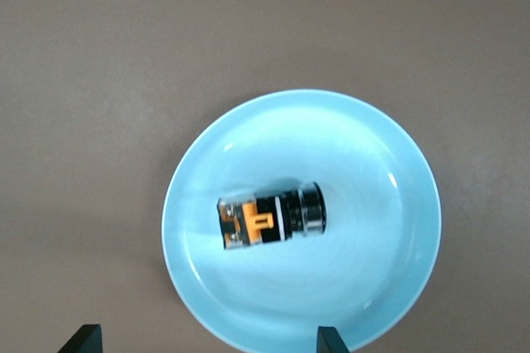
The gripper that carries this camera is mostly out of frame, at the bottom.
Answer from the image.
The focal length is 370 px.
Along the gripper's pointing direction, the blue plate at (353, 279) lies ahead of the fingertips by 0.10 m.
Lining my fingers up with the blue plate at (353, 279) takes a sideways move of 0.10 m right.
